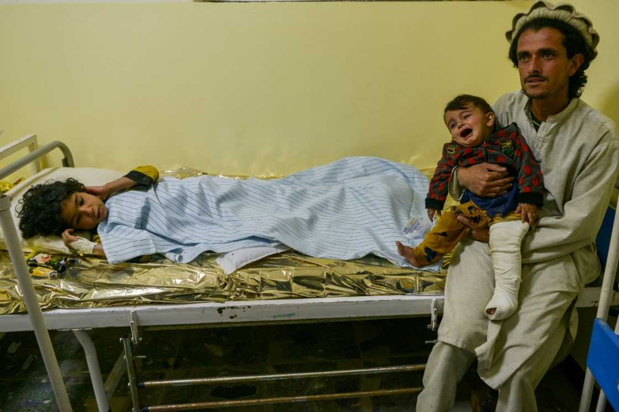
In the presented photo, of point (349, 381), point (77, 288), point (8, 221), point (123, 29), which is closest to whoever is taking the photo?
point (8, 221)

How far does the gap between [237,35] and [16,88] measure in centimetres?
119

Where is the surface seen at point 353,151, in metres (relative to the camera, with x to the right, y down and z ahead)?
(0.26, -0.32, 2.75)

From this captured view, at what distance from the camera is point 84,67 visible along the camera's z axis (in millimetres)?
2504

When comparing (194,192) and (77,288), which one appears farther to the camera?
(194,192)

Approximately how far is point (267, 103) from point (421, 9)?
96 cm

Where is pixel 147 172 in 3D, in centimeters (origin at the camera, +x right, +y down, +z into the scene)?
(-74, -15, 218)

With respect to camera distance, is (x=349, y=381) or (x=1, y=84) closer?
(x=349, y=381)

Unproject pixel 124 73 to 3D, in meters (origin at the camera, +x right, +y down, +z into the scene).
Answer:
(-0.97, -0.70, 2.53)

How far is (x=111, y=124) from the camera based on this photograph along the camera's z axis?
8.56 ft

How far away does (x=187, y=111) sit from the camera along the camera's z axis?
261 centimetres

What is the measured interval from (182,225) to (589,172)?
4.97ft

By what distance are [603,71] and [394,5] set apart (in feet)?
3.59

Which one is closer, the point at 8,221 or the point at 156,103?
the point at 8,221

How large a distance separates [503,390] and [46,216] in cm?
174

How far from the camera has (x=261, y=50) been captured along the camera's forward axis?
255 centimetres

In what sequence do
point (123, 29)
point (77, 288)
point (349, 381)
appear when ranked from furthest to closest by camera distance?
point (123, 29) → point (349, 381) → point (77, 288)

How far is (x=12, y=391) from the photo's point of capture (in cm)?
204

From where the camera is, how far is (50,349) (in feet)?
4.91

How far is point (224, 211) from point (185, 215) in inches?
6.5

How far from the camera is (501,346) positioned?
154 cm

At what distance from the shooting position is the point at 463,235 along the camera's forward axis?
172 centimetres

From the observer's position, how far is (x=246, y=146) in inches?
106
